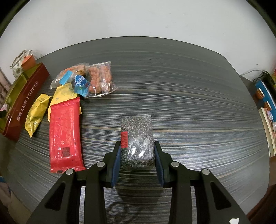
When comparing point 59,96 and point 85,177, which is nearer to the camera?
point 85,177

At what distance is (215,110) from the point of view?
16.6 centimetres

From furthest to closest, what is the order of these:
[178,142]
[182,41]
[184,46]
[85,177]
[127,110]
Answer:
[182,41] → [184,46] → [127,110] → [178,142] → [85,177]

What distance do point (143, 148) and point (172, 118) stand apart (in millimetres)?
74

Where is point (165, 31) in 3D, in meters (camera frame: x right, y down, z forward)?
(0.110, -0.330, 0.306)

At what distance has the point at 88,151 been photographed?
0.426ft

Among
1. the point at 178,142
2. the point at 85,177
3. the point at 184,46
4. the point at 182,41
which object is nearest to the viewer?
the point at 85,177

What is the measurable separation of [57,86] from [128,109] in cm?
18.0

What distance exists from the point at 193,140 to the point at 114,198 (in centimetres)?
13.5

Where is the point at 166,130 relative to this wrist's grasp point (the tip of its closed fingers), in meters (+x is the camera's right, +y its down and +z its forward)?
(0.040, -0.017, 0.018)

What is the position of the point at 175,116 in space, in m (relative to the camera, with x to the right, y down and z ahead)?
(0.059, 0.000, 0.157)

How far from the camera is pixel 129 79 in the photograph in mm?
197

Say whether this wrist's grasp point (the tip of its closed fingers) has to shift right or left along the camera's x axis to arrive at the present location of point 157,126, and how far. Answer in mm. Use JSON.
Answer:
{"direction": "right", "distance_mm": 28}

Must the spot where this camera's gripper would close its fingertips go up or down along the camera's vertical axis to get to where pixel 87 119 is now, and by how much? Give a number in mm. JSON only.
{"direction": "up", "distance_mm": 32}

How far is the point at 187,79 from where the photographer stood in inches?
7.97

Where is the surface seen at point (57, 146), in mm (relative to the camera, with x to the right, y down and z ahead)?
(-110, 42, 114)

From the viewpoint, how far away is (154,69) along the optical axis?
0.215 metres

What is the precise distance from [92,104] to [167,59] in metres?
0.211

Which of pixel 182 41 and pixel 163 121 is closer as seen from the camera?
pixel 163 121

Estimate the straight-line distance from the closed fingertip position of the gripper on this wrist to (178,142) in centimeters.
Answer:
5.8

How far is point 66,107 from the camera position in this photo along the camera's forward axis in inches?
5.47

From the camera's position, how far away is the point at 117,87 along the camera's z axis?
0.557ft

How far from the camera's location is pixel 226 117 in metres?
0.158

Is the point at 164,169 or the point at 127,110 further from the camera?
the point at 127,110

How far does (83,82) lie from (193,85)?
0.212 metres

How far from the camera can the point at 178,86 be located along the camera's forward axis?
191 millimetres

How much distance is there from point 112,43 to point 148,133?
0.346 m
